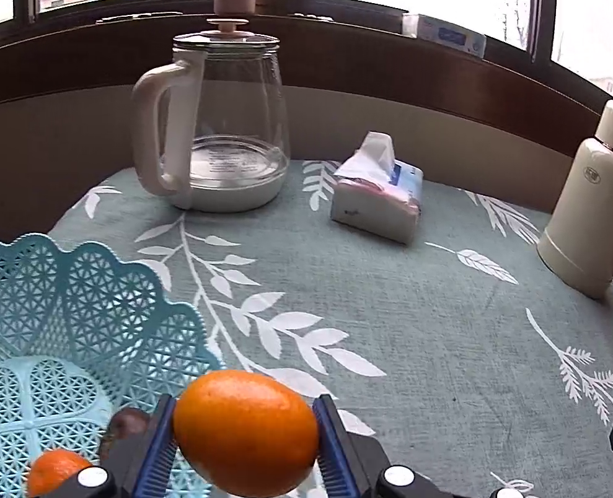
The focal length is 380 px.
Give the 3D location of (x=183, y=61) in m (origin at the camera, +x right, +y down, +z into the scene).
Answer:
(-0.109, -0.186, 0.323)

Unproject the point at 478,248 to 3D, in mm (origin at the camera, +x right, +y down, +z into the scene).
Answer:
(209, -7, 431)

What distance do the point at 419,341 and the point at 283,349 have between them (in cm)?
10.8

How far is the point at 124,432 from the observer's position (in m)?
0.142

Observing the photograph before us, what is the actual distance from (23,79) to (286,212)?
0.548 metres

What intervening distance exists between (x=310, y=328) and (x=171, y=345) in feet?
0.355

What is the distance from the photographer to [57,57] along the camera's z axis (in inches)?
19.35

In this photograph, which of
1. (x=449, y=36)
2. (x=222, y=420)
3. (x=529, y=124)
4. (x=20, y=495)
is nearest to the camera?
(x=222, y=420)

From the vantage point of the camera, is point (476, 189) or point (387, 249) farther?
point (476, 189)

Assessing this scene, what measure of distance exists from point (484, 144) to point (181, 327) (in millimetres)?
623

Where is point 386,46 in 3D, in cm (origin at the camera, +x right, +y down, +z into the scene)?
(13.7, -32.5, 54.2)

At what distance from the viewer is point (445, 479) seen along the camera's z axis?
18.8 cm

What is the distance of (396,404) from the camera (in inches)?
9.07

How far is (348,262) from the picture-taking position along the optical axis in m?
0.348

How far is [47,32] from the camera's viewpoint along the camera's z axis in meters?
0.550

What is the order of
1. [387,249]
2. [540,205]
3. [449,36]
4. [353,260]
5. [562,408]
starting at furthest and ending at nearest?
[540,205] → [449,36] → [387,249] → [353,260] → [562,408]

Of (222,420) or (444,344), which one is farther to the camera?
(444,344)

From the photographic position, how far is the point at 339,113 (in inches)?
23.40

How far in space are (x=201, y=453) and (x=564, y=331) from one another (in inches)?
15.00

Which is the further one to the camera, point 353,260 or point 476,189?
point 476,189

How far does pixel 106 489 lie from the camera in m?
0.059

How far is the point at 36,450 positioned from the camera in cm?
14.5

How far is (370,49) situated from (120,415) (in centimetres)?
59.2
